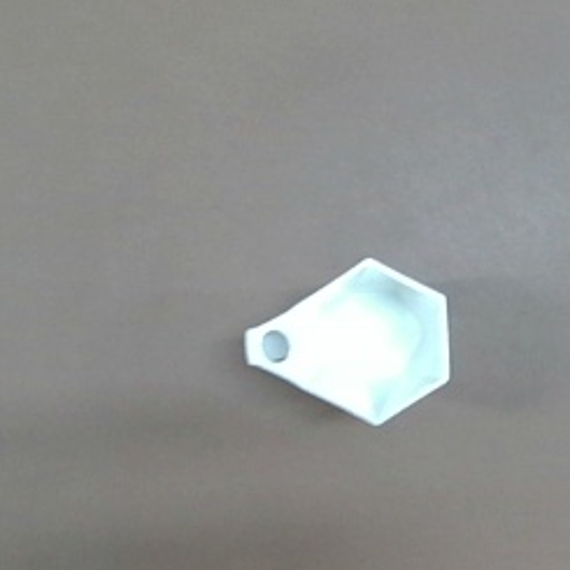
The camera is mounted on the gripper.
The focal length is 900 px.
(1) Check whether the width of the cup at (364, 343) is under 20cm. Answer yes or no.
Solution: Yes
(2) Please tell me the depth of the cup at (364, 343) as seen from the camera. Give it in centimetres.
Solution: 50.6cm
